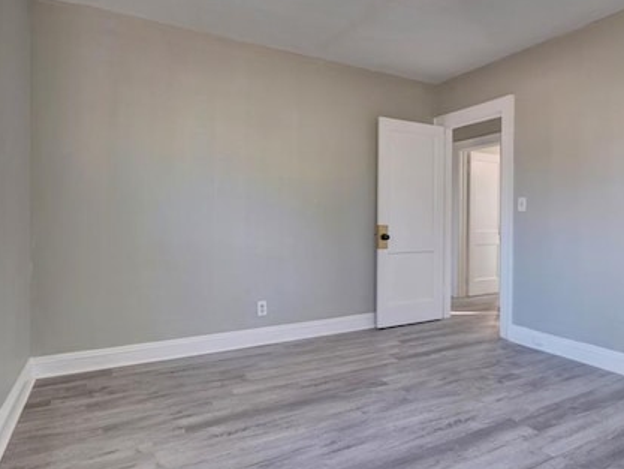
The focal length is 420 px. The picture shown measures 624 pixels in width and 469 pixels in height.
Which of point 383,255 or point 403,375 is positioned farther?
point 383,255

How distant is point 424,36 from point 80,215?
2.98 meters

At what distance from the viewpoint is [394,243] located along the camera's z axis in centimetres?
425

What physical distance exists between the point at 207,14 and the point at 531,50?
106 inches

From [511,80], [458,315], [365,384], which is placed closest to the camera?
[365,384]

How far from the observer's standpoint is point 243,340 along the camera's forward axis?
375 cm

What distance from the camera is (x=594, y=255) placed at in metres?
2.96

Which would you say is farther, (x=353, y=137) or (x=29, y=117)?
(x=353, y=137)

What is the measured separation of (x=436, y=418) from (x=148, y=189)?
2.63m

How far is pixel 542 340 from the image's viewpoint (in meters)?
3.36

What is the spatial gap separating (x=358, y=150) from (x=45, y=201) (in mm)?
2585

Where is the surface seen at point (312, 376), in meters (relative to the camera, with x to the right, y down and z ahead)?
(0.02, 1.00, 3.01)

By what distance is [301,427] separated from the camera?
7.51 feet

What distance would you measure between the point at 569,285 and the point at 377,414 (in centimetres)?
197

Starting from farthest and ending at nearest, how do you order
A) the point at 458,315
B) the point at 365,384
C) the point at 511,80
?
the point at 458,315
the point at 511,80
the point at 365,384

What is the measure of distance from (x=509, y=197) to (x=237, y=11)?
2741mm

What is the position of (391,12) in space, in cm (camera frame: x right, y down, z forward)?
(60, -164, 299)

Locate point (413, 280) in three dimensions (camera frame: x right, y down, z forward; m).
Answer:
(1.10, 0.49, 4.36)

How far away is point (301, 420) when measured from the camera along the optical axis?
2.37m

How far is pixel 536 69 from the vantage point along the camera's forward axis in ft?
11.0

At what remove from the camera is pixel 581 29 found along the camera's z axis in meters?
2.97

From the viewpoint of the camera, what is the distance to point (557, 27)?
9.84 ft
